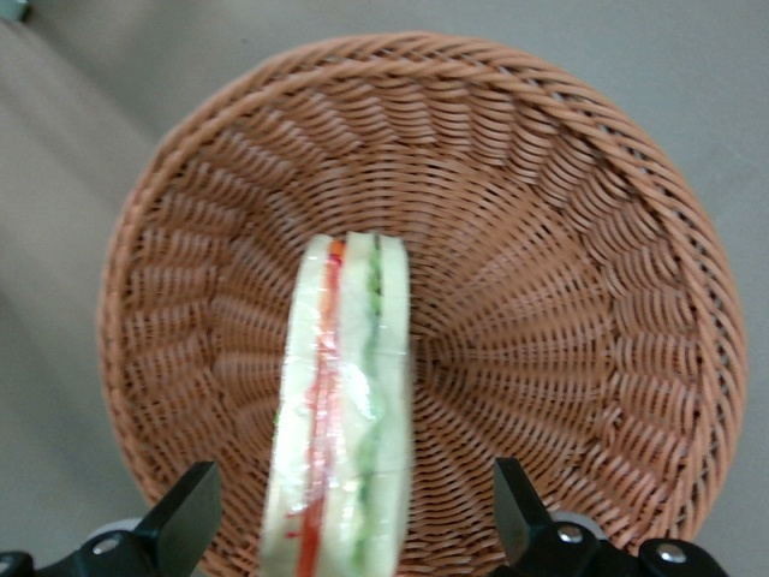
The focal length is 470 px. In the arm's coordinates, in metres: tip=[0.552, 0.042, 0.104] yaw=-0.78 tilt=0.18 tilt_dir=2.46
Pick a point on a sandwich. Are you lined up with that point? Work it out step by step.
Sandwich: at (343, 421)
Spot straight below the gripper: (359, 432)
Gap right in the image ≈ -0.007 m
Gap up in the image ≈ 0.003 m
Image right, in the arm's axes = (cos(yaw), sin(yaw)) = (cos(-0.78), sin(-0.78)) = (0.711, -0.703)
Image up, in the arm's axes = (-sin(yaw), cos(yaw)) = (0.703, 0.711)
Move = gap right × image right + gap up × image up = -0.007 × (0.711, -0.703) + 0.003 × (0.703, 0.711) = (-0.003, 0.007) m
Goal = tip + move = (0.552, 0.042) + (-0.003, 0.007) = (0.549, 0.049) m
Length of the move = √((-0.003)² + 0.007²) = 0.008 m
Lined up (within 0.02 m)? 0.008 < 0.02, so yes
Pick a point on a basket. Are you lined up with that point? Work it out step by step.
Basket: at (577, 302)
Spot straight below the gripper: (359, 432)
Gap right in the image ≈ 0.093 m
Gap up in the image ≈ 0.036 m
Image right, in the arm's axes = (cos(yaw), sin(yaw)) = (cos(-0.78), sin(-0.78)) = (0.711, -0.703)
Image up, in the arm's axes = (-sin(yaw), cos(yaw)) = (0.703, 0.711)
Move = gap right × image right + gap up × image up = 0.093 × (0.711, -0.703) + 0.036 × (0.703, 0.711) = (0.091, -0.040) m
Goal = tip + move = (0.552, 0.042) + (0.091, -0.040) = (0.643, 0.002) m
Length of the move = √(0.091² + (-0.040)²) = 0.099 m
Lined up (within 0.02 m)? 0.099 ≥ 0.02, so no
